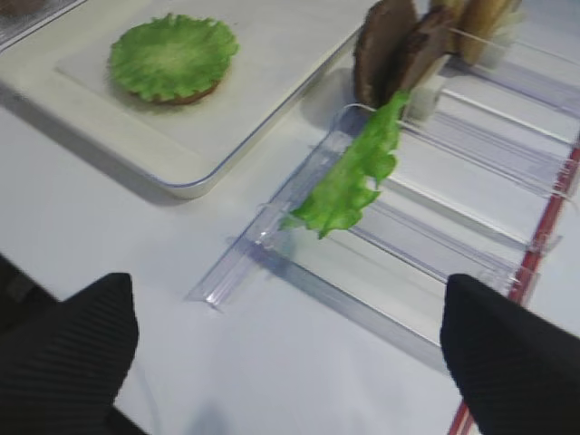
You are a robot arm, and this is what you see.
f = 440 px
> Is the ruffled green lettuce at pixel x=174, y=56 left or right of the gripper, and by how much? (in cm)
left 10.5
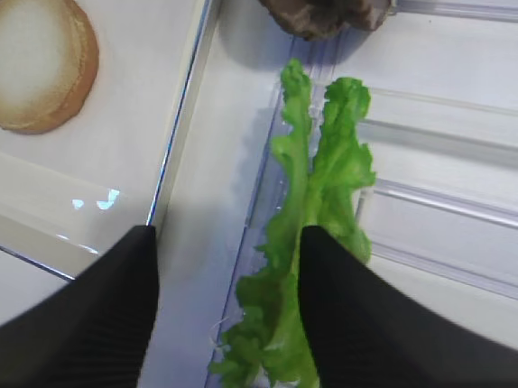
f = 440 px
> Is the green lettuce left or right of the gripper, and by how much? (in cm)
right 1.2
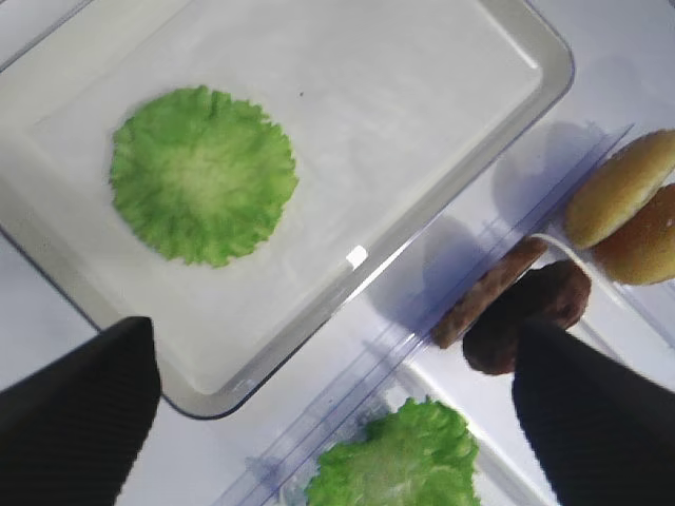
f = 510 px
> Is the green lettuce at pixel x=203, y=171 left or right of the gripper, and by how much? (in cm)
left 8.7
